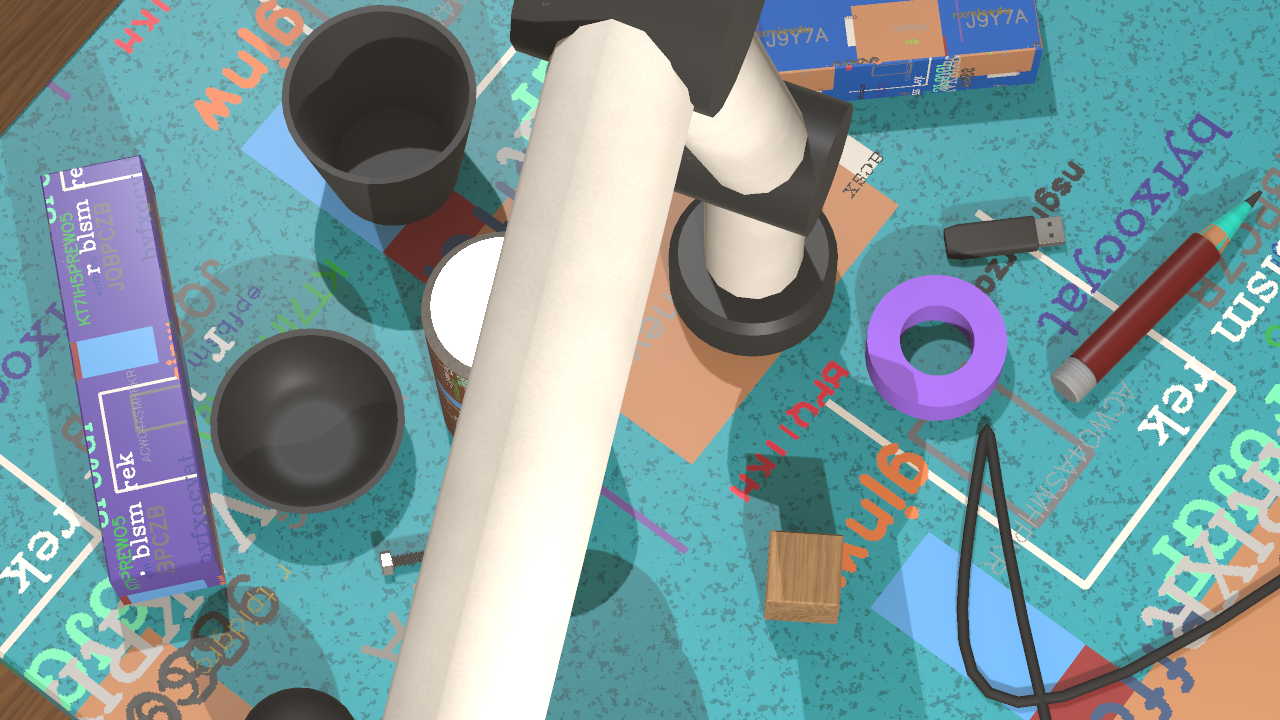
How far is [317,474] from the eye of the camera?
1.429m

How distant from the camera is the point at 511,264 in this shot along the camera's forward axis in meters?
0.910

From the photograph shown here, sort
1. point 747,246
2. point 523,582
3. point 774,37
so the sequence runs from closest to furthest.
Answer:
point 523,582
point 747,246
point 774,37

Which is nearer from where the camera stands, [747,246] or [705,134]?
[705,134]

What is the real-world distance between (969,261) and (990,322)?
0.041m

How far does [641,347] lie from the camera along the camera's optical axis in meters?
1.450

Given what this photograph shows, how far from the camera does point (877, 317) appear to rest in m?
1.432

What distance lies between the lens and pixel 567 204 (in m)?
0.906

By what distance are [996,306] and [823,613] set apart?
0.535ft

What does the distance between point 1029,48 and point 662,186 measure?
22.27 inches

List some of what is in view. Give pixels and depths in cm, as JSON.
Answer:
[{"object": "cube", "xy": [803, 577], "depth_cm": 138.3}]

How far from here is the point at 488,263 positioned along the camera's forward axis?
1333mm

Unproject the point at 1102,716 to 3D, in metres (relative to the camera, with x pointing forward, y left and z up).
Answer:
(1.393, -0.193, -0.149)

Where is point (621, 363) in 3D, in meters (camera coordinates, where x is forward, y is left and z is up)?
(0.908, 0.005, -0.001)

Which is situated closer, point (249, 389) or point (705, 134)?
point (705, 134)

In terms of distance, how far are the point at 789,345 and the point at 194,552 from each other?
27.0cm

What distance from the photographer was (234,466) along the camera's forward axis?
4.634ft

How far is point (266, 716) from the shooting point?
1351 mm
